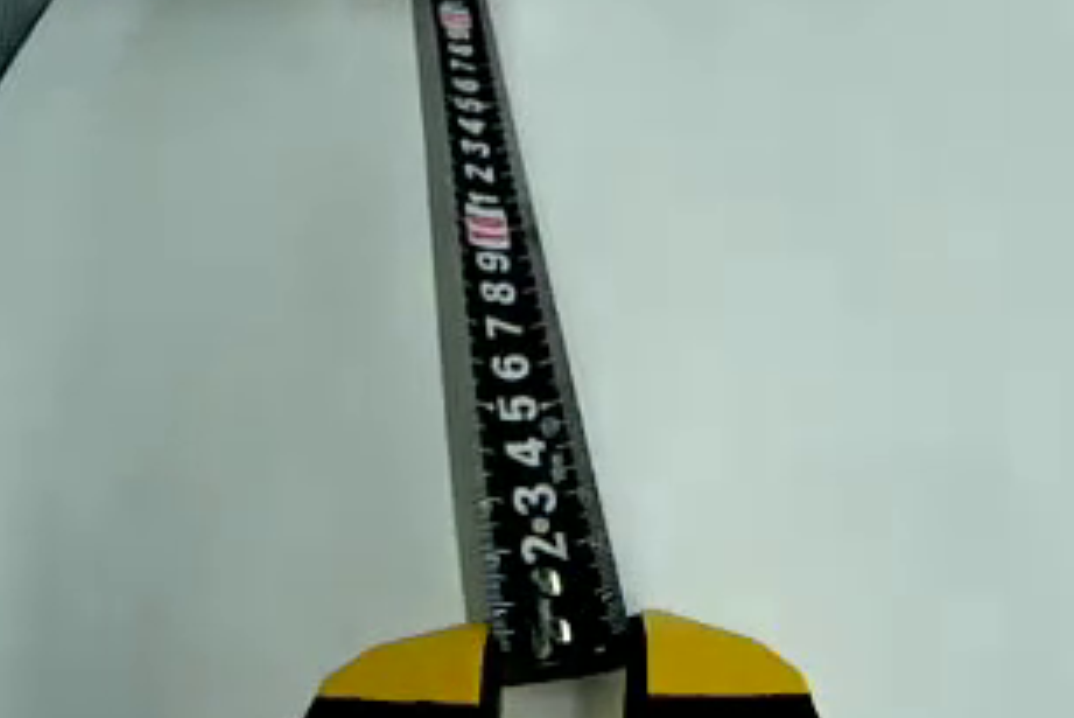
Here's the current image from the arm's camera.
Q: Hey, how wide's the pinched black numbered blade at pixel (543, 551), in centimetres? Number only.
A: 2.4
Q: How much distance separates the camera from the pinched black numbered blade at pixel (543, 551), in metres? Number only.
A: 0.123
